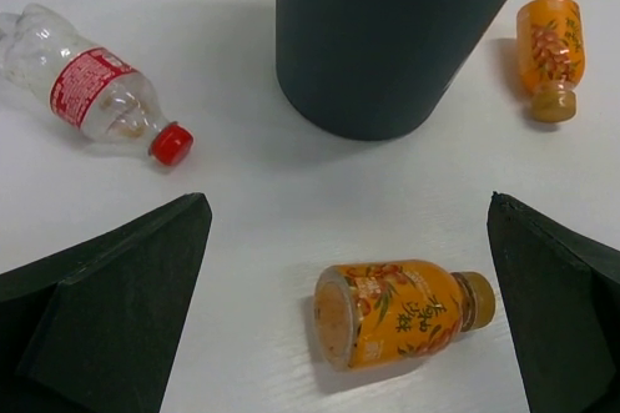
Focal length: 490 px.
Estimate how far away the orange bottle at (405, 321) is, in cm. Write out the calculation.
Real span ~ 5.8 cm
Endpoints: (401, 261), (408, 358)
Span in pixels = sqrt((408 - 401)**2 + (358 - 261)**2) = 97 px
Distance = focal length * real span / span in pixels = 490 * 5.8 / 97 = 29.3 cm
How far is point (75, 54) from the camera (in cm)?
34.6
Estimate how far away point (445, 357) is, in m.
0.339
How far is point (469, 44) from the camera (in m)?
0.350
